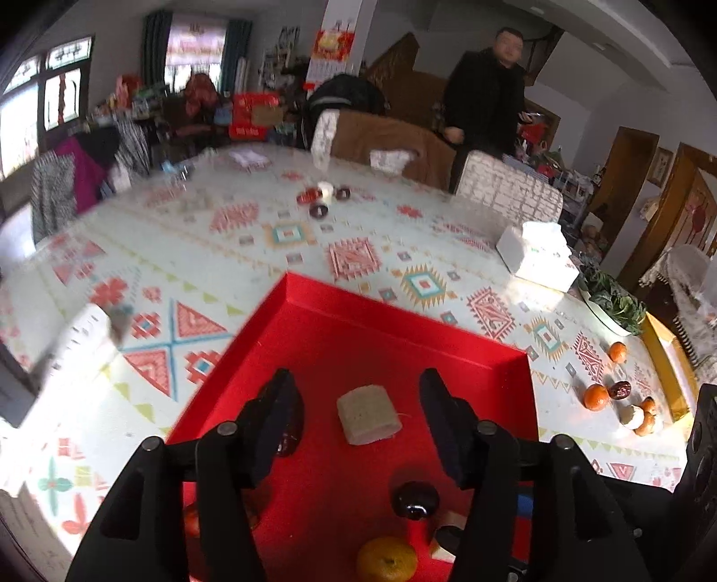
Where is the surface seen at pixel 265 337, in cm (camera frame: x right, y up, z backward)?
(-7.6, -2.9, -21.7)

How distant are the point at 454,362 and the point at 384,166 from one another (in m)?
0.76

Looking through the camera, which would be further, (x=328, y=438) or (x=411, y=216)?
(x=411, y=216)

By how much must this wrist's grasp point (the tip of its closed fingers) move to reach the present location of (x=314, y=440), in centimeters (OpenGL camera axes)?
(-2.8, -5.7, -3.4)

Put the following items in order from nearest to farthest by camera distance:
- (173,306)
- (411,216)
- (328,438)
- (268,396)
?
(268,396) → (328,438) → (173,306) → (411,216)

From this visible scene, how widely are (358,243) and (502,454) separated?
325 mm

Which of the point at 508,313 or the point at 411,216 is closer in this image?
the point at 508,313

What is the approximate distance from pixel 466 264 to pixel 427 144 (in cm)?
59.1

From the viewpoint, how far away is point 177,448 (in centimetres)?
6.5

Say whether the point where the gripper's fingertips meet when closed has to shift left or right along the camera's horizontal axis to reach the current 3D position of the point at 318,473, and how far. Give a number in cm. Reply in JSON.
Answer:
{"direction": "left", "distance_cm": 2.4}

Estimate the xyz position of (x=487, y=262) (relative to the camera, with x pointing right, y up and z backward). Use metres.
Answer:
(0.208, 0.063, -0.405)

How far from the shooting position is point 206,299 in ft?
0.78

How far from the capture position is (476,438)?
2.76 inches

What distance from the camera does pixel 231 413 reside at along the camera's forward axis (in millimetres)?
164

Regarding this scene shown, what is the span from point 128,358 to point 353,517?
0.692ft

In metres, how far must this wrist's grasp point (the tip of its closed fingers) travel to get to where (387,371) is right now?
0.09

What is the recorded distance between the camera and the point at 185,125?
2288mm

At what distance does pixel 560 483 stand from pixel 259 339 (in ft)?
0.71

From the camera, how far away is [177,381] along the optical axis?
0.17 meters

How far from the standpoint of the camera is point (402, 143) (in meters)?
0.77

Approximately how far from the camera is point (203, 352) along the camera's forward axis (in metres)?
0.20

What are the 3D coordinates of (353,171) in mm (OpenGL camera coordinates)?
(-9, 313, -610)

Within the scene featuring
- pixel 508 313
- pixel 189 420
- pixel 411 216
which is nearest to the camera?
pixel 189 420

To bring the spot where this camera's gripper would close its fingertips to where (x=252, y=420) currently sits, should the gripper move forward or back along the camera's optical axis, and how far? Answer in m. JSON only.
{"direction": "back", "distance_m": 0.051}

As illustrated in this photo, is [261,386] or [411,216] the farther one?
[411,216]

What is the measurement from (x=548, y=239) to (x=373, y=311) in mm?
370

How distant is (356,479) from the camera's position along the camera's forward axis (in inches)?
5.91
